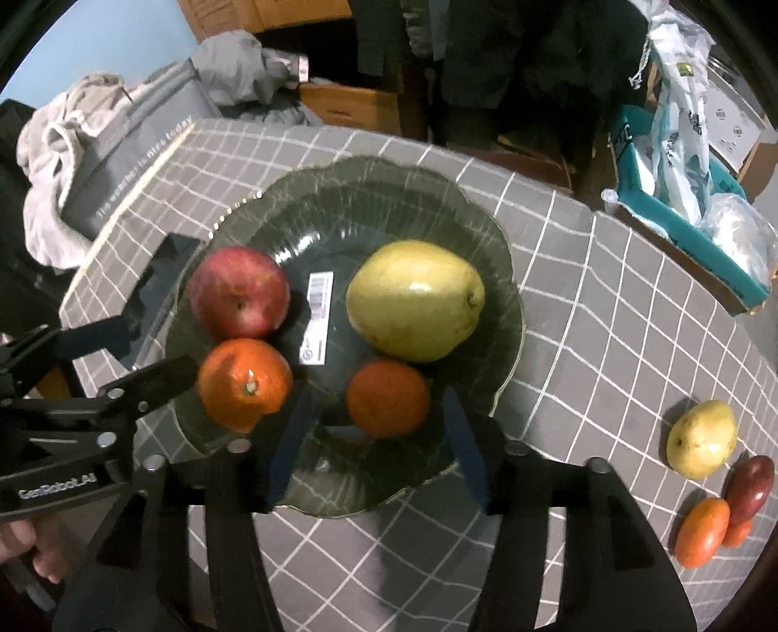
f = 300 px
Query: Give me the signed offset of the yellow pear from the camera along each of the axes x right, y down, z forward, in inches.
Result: (0.8, -0.2, 5.8)
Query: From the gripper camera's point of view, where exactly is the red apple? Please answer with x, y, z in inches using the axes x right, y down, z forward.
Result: (-3.4, -0.6, 6.9)
